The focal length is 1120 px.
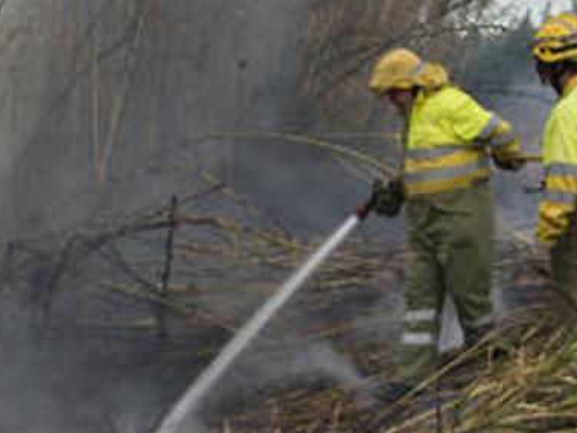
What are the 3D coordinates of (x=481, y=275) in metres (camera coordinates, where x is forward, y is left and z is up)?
(5.27, -0.91, -0.28)

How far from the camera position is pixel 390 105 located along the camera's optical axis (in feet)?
25.6

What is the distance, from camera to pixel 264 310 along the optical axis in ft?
17.4

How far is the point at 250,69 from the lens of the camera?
6548 millimetres

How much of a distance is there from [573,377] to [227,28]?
3.04 m

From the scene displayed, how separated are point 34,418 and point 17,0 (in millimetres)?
1863

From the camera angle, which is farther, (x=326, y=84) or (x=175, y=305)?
(x=326, y=84)

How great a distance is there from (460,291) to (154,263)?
1.55 m

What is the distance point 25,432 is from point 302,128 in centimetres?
270

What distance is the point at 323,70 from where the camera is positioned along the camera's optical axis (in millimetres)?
6969

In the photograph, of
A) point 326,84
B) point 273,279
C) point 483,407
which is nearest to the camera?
point 483,407

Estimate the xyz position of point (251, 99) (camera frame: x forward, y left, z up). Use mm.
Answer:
(6639, 213, 686)

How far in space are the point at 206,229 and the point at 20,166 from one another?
132 cm

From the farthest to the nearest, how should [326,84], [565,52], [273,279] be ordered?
1. [326,84]
2. [273,279]
3. [565,52]

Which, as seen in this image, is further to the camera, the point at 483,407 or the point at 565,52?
the point at 565,52

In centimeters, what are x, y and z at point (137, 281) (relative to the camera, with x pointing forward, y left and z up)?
(531, 69, -30)

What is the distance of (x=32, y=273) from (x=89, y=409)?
27.7 inches

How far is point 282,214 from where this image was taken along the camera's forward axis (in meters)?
6.99

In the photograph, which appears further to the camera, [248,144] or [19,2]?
[248,144]

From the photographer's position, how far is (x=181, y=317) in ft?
18.6

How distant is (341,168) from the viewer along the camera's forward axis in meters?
7.40

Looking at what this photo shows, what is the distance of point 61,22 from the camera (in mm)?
5237

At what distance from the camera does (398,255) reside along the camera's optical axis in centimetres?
660
